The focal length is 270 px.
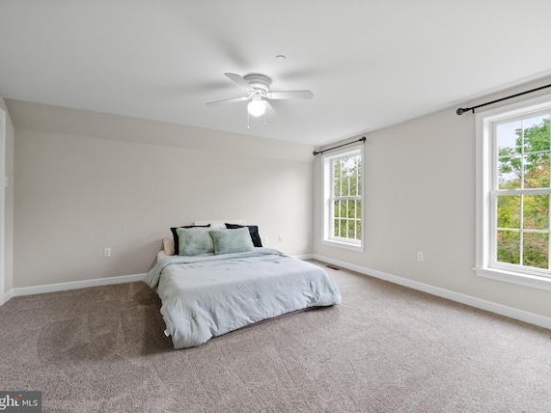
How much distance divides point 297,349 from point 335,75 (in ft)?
7.90

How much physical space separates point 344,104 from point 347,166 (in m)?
1.90

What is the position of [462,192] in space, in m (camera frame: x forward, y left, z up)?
(3.09, -2.19, 0.16)

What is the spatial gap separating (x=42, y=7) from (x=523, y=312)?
458 centimetres

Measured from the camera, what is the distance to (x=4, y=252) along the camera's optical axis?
3182mm

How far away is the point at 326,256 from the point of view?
5.24 m

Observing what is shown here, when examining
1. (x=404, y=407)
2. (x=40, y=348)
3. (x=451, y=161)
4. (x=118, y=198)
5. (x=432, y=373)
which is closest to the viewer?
(x=404, y=407)

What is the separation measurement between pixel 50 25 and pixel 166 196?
103 inches

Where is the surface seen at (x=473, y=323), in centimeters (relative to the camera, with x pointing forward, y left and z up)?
(254, -190, -113)

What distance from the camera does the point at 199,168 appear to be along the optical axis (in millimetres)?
4522

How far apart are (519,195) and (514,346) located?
4.96ft

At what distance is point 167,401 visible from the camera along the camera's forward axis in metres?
1.58

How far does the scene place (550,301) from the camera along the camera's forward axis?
243 cm

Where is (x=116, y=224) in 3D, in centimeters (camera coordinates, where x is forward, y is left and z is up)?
(397, 229, -26)

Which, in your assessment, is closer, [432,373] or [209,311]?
[432,373]

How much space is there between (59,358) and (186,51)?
2491 millimetres

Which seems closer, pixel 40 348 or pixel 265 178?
pixel 40 348

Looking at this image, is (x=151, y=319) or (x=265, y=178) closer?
(x=151, y=319)

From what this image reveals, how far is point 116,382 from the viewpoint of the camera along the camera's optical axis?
175cm

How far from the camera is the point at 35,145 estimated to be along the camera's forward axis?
3520 mm

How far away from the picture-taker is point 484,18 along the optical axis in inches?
67.3

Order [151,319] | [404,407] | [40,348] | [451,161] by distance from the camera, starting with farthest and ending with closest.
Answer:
[451,161] > [151,319] > [40,348] > [404,407]

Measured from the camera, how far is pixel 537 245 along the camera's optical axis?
104 inches
